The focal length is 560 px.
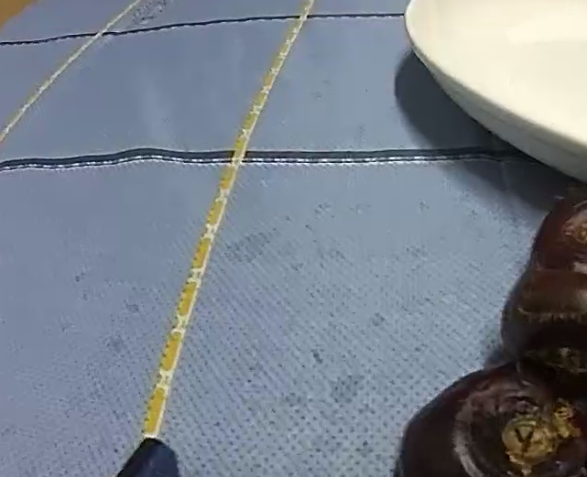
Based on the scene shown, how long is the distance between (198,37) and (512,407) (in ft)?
1.022

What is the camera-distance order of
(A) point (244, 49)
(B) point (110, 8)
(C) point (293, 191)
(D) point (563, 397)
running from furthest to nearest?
(B) point (110, 8) > (A) point (244, 49) > (C) point (293, 191) > (D) point (563, 397)

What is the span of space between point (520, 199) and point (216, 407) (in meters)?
0.128

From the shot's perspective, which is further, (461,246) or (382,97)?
(382,97)

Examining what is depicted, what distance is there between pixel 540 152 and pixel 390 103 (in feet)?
0.300

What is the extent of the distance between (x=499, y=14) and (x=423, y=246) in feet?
0.612

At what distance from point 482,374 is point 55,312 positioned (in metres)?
0.144

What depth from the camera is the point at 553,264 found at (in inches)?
5.75

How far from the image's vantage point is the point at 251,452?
5.43 inches

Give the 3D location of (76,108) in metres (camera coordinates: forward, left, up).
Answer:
(0.301, 0.125, 0.075)

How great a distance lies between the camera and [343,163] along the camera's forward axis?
22.3 centimetres

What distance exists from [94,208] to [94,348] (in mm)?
74

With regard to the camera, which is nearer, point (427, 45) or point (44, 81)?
point (427, 45)

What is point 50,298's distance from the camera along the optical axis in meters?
0.191

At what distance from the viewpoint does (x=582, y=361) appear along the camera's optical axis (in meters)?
0.112

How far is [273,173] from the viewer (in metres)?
0.224

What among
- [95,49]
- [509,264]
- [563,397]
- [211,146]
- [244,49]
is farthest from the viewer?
[95,49]

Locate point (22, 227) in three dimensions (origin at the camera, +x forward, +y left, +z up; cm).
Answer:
(22.6, 11.8, 0.7)

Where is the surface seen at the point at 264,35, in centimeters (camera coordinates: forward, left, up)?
(33.8, 2.1, 12.7)

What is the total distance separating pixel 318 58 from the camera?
30.1 centimetres

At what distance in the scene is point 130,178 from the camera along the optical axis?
238 mm

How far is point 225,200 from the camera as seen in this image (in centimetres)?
21.6

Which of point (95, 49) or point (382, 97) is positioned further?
point (95, 49)
